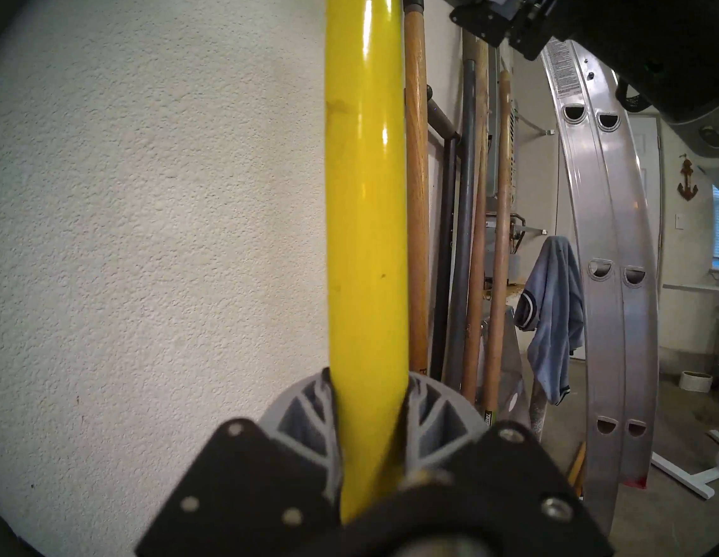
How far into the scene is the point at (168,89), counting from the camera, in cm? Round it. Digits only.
23
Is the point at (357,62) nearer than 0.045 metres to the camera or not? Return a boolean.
false
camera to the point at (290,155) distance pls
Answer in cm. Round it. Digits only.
35
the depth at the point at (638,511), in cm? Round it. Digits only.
73
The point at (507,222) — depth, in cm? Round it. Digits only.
71
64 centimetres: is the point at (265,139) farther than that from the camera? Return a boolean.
false
